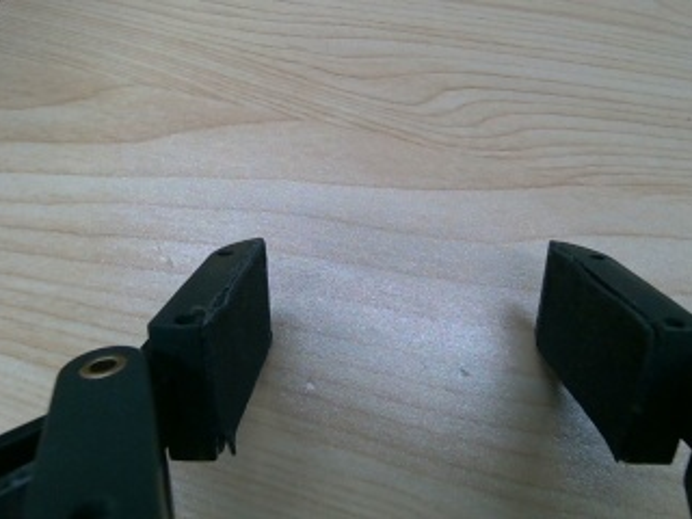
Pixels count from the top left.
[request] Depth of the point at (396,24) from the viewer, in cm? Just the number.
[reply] 15.9
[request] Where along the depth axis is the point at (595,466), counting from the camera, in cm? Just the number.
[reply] 9.1
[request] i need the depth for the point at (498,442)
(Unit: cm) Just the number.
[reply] 9.4
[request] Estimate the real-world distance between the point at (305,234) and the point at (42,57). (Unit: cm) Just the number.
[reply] 11.2
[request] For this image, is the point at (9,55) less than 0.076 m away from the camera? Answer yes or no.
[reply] no
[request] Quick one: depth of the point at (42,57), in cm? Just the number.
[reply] 15.6
